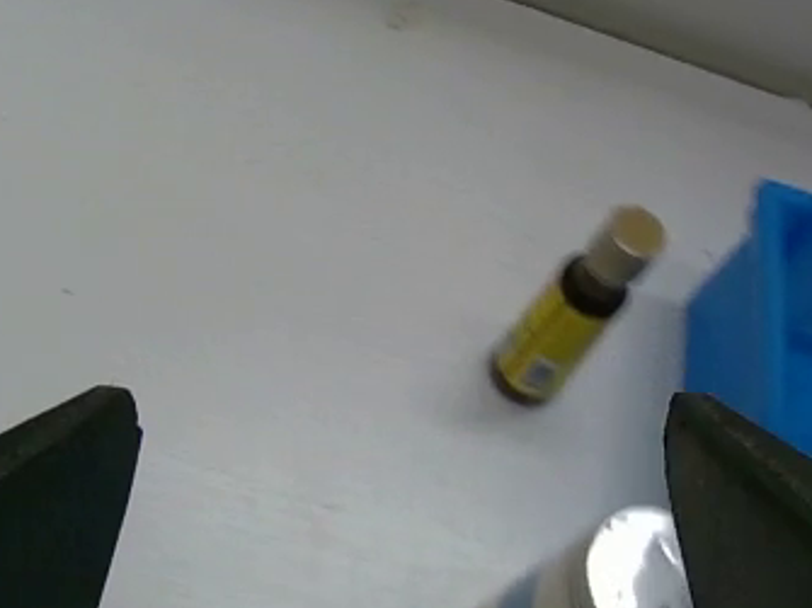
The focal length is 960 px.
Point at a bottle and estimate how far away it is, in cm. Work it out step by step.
Pixel: (580, 301)
Edges: (550, 284), (604, 324)
Size in the image = √((604 - 550)² + (324 - 284)²) = 67 px
Physical size ≈ 3.3 cm
Distance = focal length × physical size / size in the image = 960 × 3.3 / 67 = 47.3 cm
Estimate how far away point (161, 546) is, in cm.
45.4
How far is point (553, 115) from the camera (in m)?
0.65
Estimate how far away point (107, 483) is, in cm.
13.9
